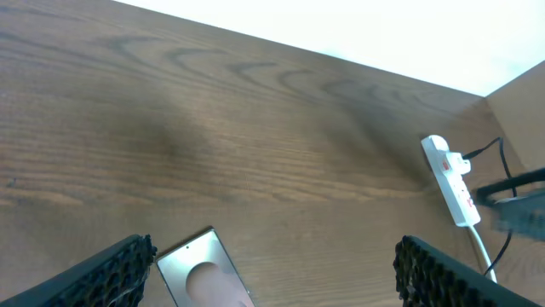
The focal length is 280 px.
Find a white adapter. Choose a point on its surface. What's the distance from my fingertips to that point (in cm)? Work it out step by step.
Where the fingertips would meet: pixel (271, 252), depth: about 9.5 cm
White adapter: pixel (449, 165), depth: about 57.1 cm
Ahead = object depth - fingertip depth = 57.1 - 9.5 = 47.6 cm
Right of the fingertips: about 36.3 cm
Down from the fingertips: about -0.9 cm
Total distance = sqrt(ahead^2 + right^2 + down^2) = sqrt(47.6^2 + 36.3^2 + (-0.9)^2) = 59.9 cm
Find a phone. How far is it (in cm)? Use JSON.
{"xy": [203, 281], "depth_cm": 32.1}
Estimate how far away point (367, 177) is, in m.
0.523
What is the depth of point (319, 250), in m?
0.412
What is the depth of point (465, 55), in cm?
72.4
